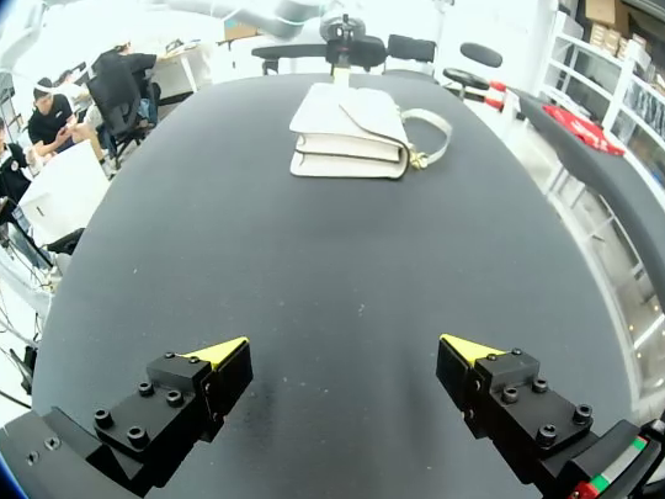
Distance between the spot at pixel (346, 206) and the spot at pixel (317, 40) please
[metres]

Somewhere around 1.434 metres.

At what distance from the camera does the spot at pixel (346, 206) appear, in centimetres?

26.7 centimetres or so.

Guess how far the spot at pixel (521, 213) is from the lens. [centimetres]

The camera is 27.5 centimetres from the spot at pixel (521, 213).

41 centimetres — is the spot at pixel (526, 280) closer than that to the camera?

Yes

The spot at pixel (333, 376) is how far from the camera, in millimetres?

I'd say 165 millimetres.

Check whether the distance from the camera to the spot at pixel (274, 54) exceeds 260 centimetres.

No

